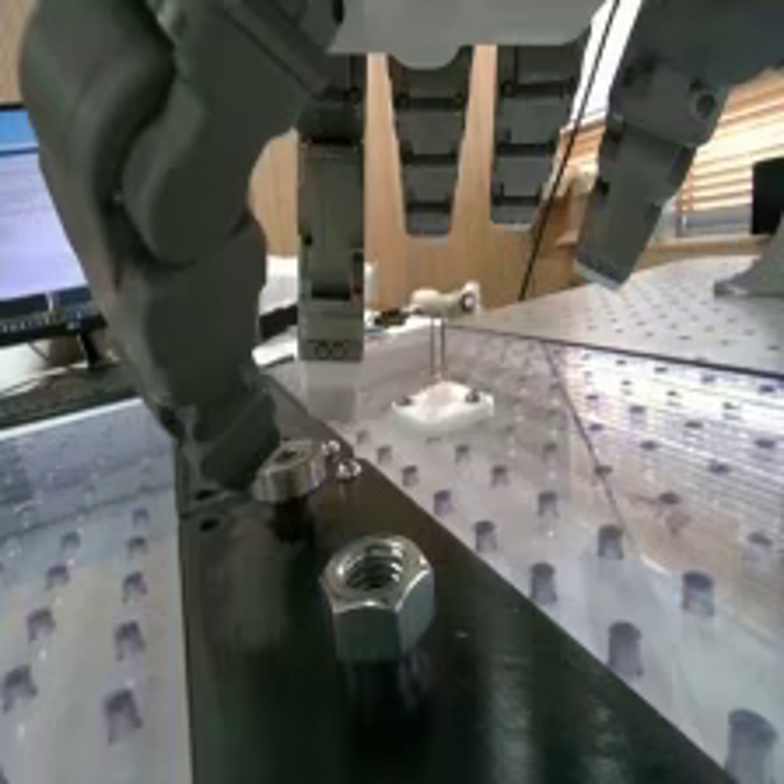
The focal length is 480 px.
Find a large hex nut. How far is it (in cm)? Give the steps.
Location: (397, 607)
Opposite edges: (331, 603), (433, 593)
Span in the image = √((433 − 331)² + (603 − 593)²) = 102 px
Real span ≈ 1.8 cm
Distance = focal length × real span ÷ span in the image = 480 × 1.8 ÷ 102 = 8.5 cm
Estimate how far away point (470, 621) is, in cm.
10.0
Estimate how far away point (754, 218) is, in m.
2.238
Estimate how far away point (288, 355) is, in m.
0.845
